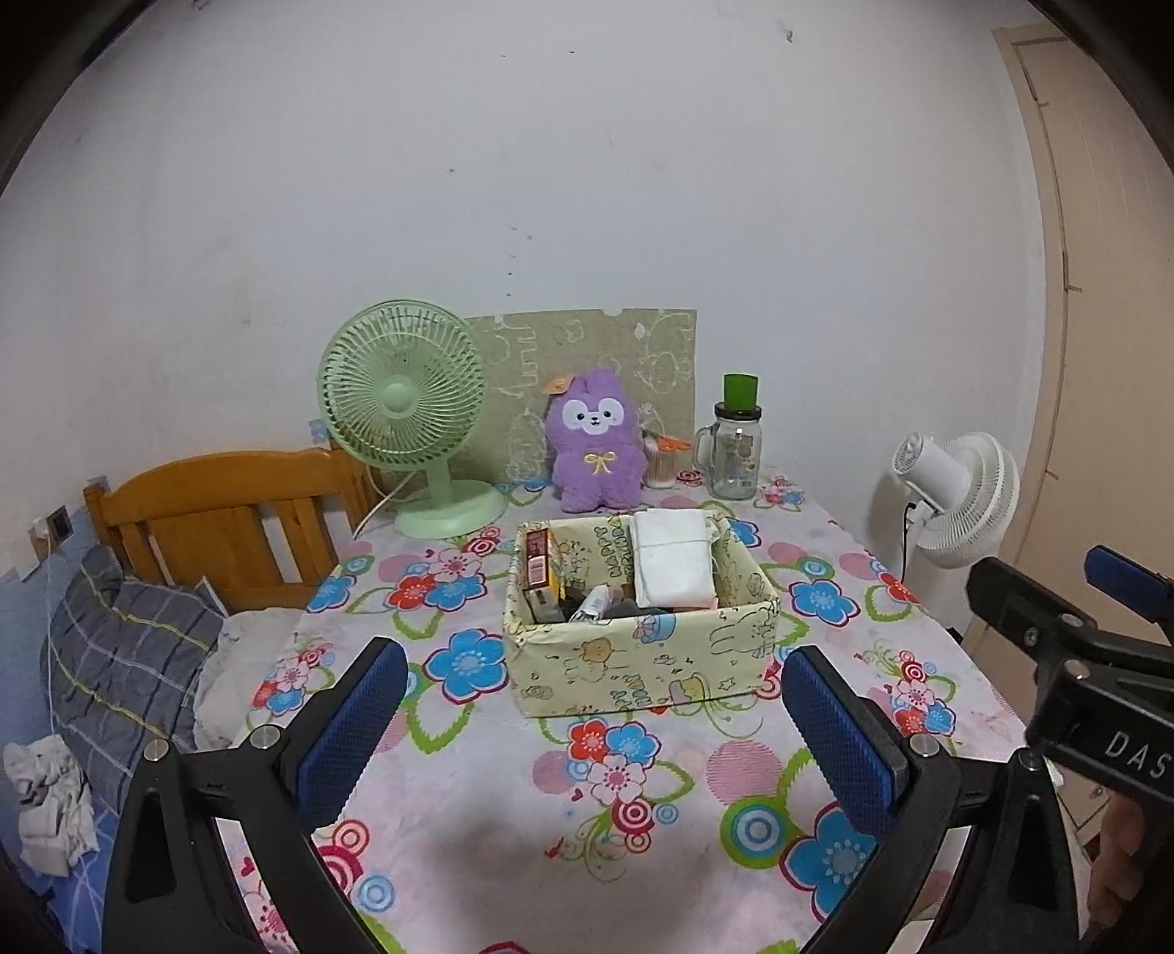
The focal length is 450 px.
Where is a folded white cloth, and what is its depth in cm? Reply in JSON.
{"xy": [672, 561], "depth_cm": 38.3}
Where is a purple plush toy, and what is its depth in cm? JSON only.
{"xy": [596, 439], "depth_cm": 63.9}
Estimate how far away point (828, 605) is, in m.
0.43
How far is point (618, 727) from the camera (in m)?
0.32
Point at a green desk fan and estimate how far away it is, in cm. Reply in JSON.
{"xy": [412, 419], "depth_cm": 48.8}
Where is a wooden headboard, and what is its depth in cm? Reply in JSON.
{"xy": [221, 528], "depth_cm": 70.8}
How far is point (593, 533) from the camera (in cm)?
42.0
